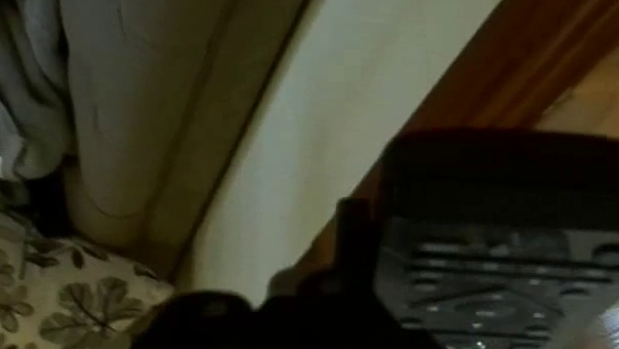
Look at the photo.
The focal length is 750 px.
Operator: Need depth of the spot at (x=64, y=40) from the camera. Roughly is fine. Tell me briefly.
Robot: 92 cm from the camera.
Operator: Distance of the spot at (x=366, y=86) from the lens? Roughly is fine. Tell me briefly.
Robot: It's about 59 cm away.
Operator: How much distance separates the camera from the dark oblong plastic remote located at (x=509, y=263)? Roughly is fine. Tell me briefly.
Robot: Around 15 cm.
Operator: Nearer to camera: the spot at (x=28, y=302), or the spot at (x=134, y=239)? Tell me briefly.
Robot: The spot at (x=28, y=302), it seems.
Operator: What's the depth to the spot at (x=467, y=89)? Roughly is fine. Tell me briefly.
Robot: Its depth is about 25 cm.
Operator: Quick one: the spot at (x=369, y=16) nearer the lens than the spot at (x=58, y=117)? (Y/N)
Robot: Y
